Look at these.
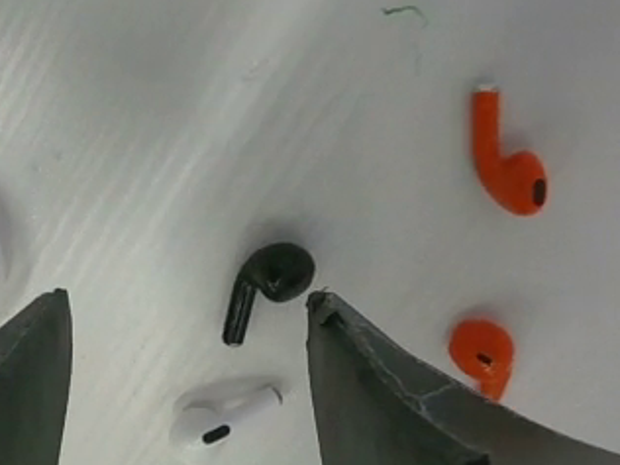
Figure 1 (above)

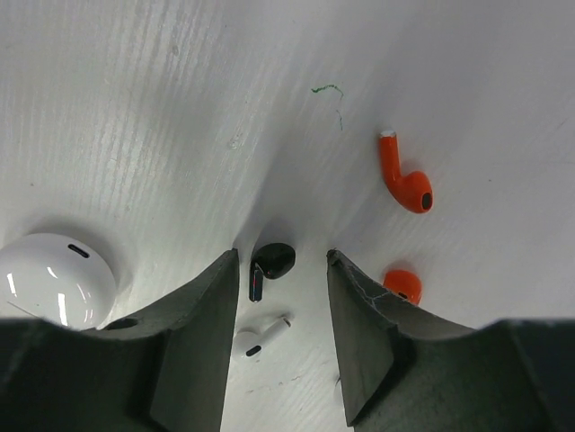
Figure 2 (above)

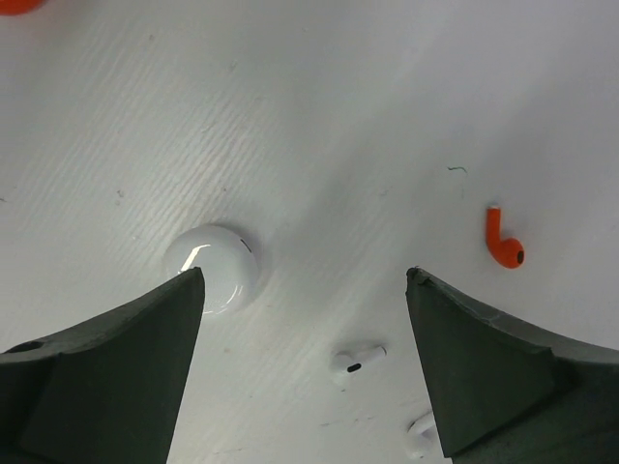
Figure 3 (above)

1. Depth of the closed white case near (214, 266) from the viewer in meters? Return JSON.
{"result_m": 0.187}
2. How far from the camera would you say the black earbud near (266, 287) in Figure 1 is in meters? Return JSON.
{"result_m": 0.194}
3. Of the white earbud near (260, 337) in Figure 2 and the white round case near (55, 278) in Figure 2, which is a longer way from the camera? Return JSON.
{"result": "white earbud"}
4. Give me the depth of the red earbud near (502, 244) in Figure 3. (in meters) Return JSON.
{"result_m": 0.190}
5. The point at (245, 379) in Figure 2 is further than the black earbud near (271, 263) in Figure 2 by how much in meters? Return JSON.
{"result_m": 0.044}
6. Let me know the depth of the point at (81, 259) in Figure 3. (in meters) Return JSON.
{"result_m": 0.208}
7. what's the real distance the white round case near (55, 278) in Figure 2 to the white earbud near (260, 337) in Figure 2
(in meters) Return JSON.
{"result_m": 0.089}
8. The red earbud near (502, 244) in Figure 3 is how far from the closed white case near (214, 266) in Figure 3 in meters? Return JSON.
{"result_m": 0.145}
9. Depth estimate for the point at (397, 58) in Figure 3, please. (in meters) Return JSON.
{"result_m": 0.182}
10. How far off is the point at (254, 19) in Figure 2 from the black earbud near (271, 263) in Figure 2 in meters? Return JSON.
{"result_m": 0.088}
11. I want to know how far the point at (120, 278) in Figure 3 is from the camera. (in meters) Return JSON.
{"result_m": 0.209}
